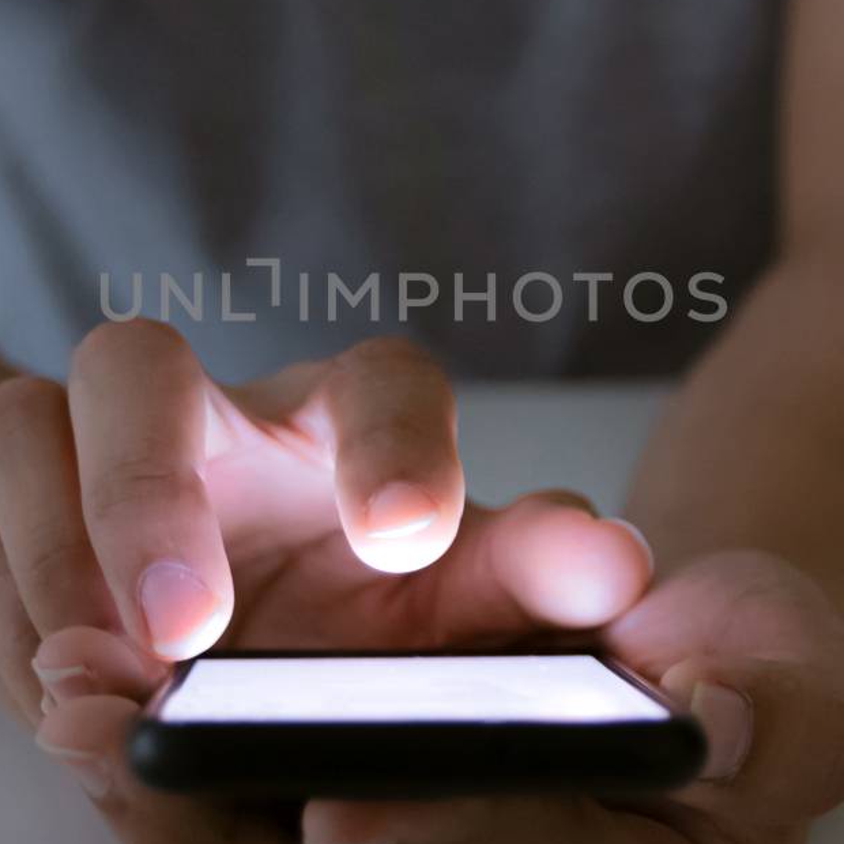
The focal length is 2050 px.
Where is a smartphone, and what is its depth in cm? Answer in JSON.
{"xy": [411, 727], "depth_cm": 26.3}
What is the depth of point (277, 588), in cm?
38.6
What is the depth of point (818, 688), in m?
0.31
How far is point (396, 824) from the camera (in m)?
0.27
